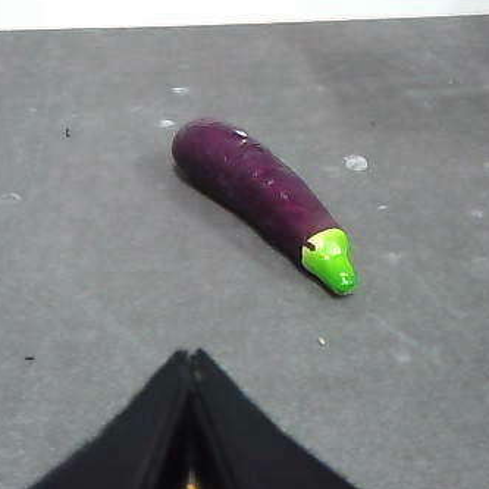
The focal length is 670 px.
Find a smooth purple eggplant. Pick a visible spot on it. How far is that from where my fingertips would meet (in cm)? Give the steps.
Where the fingertips would meet: pixel (194, 397), depth ≈ 12.3 cm
Smooth purple eggplant: pixel (259, 191), depth ≈ 36.8 cm
Forward = object depth - fingertip depth = 36.8 - 12.3 = 24.5 cm
Right of the fingertips ≈ 3.8 cm
Down from the fingertips ≈ -5.5 cm
Straight-line distance = sqrt(forward^2 + right^2 + down^2) = sqrt(24.5^2 + 3.8^2 + (-5.5)^2) = 25.4 cm
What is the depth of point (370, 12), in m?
0.742
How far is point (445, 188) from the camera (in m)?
0.428
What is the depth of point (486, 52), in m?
0.646
